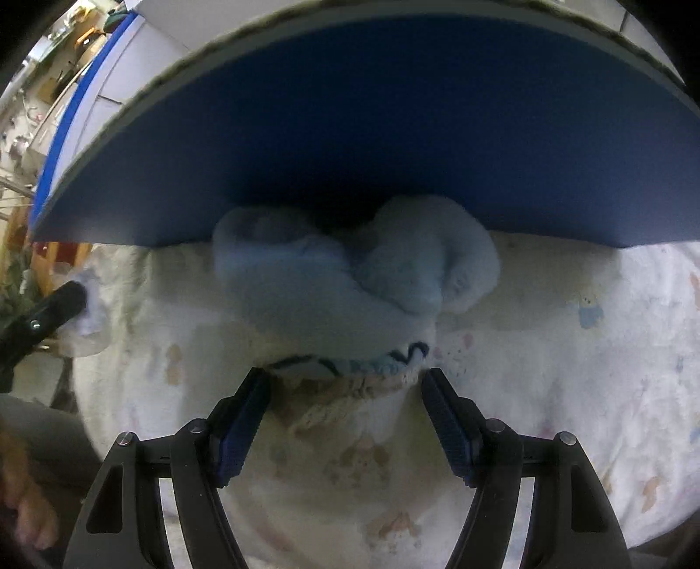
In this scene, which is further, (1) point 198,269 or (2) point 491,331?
(1) point 198,269

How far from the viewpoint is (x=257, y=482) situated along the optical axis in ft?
0.383

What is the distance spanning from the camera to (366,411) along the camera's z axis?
0.111 m

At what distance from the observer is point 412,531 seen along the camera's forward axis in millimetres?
95

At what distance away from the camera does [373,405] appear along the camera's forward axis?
0.363 ft

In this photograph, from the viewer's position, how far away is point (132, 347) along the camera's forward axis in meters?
0.159

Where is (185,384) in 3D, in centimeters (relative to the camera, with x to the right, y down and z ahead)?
(-10.0, 5.0, 13.9)

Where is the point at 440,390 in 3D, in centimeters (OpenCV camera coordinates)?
(3.4, 3.2, 9.2)

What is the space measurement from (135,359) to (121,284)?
0.069 metres

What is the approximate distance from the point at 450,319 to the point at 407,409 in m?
0.043

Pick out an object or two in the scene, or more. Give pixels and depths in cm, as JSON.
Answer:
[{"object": "bed", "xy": [569, 372], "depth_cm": 9.0}]

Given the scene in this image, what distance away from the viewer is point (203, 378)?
13.6cm

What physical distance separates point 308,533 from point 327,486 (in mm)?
38

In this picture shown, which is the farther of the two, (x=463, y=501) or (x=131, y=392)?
(x=131, y=392)

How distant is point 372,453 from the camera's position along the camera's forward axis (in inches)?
4.24

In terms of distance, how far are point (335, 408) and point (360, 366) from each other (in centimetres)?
2.7

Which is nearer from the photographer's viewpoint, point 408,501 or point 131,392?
point 408,501

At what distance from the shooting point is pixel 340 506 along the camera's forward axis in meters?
0.106
